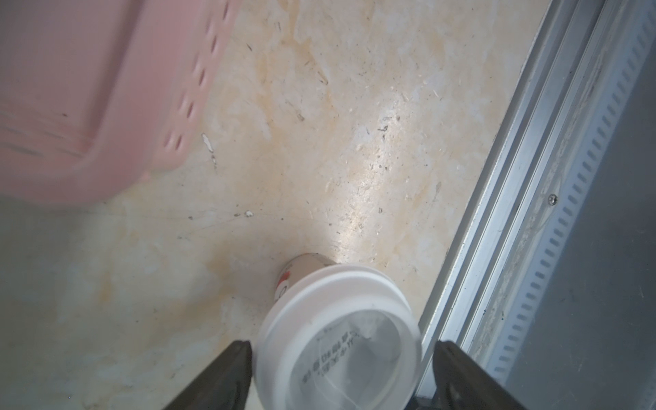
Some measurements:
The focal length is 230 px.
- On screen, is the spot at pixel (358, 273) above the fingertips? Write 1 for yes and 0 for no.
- 1.
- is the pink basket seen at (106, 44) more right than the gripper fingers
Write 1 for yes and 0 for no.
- 0
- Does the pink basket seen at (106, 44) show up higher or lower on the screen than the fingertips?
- Higher.
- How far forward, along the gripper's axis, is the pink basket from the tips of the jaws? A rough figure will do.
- Around 7 centimeters.
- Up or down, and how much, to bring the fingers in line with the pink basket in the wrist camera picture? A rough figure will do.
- Up by 11 centimeters.
